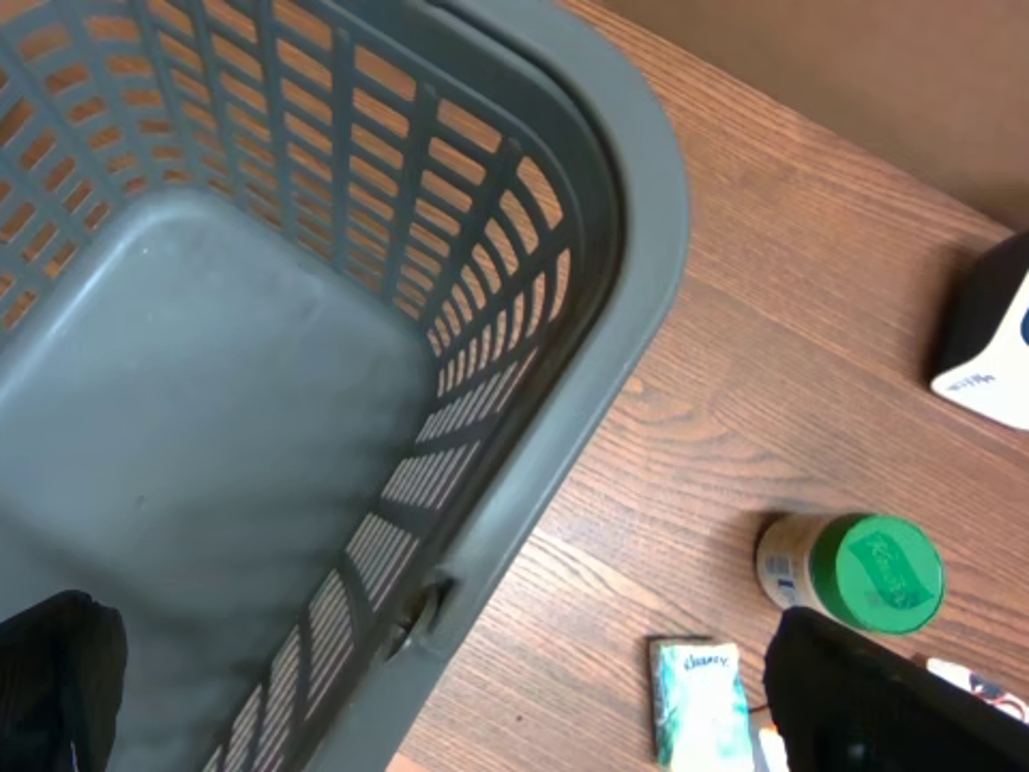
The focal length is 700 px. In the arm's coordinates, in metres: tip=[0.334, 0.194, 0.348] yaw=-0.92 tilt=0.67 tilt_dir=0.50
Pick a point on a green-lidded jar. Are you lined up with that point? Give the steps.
Green-lidded jar: at (847, 565)
Where the gripper would land, going straight down: (396, 588)
Error right in the image: about 0.262 m
Error up in the image: about -0.003 m
Image right, in the arm's axes = (cos(yaw), sin(yaw)) = (cos(-0.92), sin(-0.92)) = (0.606, -0.796)
Image up, in the arm's axes = (-sin(yaw), cos(yaw)) = (0.796, 0.606)
Move = error right * image right + error up * image up = 0.262 * (0.606, -0.796) + (-0.003) * (0.796, 0.606) = (0.156, -0.210) m
Target = tip + move = (0.334, 0.194) + (0.156, -0.210) = (0.490, -0.016) m
Length of the move = sqrt(0.156^2 + (-0.210)^2) = 0.262 m
Lined up (within 0.02 m)? 0.262 >= 0.02, so no
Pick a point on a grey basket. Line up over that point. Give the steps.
Grey basket: at (217, 260)
Where the gripper would land, going straight down: (396, 588)
Error right in the image: about -0.101 m
Error up in the image: about 0.179 m
Image right, in the arm's axes = (cos(yaw), sin(yaw)) = (cos(-0.92), sin(-0.92)) = (0.606, -0.796)
Image up, in the arm's axes = (-sin(yaw), cos(yaw)) = (0.796, 0.606)
Move = error right * image right + error up * image up = -0.101 * (0.606, -0.796) + 0.179 * (0.796, 0.606) = (0.081, 0.189) m
Target = tip + move = (0.334, 0.194) + (0.081, 0.189) = (0.415, 0.383) m
Length of the move = sqrt(0.081^2 + 0.189^2) = 0.206 m
Lined up to begin with (within 0.02 m)? 0.206 >= 0.02, so no
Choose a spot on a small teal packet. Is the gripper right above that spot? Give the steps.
Small teal packet: at (695, 667)
Where the gripper would land, going straight down: (396, 588)
Error right in the image: about 0.197 m
Error up in the image: about -0.066 m
Image right, in the arm's axes = (cos(yaw), sin(yaw)) = (cos(-0.92), sin(-0.92)) = (0.606, -0.796)
Image up, in the arm's axes = (-sin(yaw), cos(yaw)) = (0.796, 0.606)
Move = error right * image right + error up * image up = 0.197 * (0.606, -0.796) + (-0.066) * (0.796, 0.606) = (0.067, -0.197) m
Target = tip + move = (0.334, 0.194) + (0.067, -0.197) = (0.401, -0.003) m
Length of the move = sqrt(0.067^2 + (-0.197)^2) = 0.208 m
Lined up (within 0.02 m)? 0.208 >= 0.02, so no
